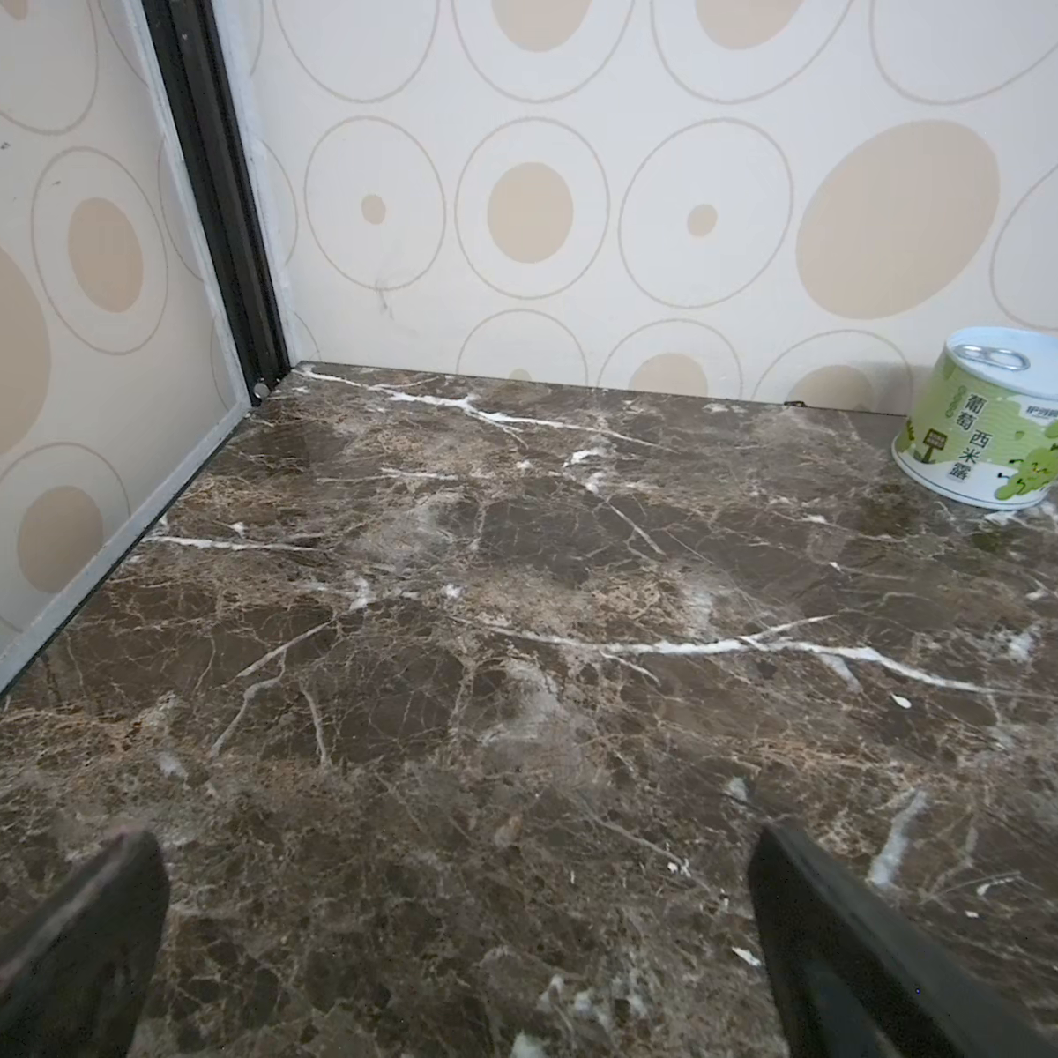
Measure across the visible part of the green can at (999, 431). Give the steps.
Actual span ≈ 9.4 cm
Edges: (963, 502), (1049, 336)
Span in the image = √((1049 − 963)² + (502 − 336)²) = 187 px
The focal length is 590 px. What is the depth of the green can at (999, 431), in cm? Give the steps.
Depth = focal length × actual span / span in the image = 590 × 9.4 / 187 = 29.7 cm
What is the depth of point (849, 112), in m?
0.338
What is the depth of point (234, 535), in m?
0.317
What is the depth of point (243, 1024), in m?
0.166
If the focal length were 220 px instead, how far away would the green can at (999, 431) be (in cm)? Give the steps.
Depth = focal length × actual span / span in the image = 220 × 9.4 / 187 = 11.1 cm
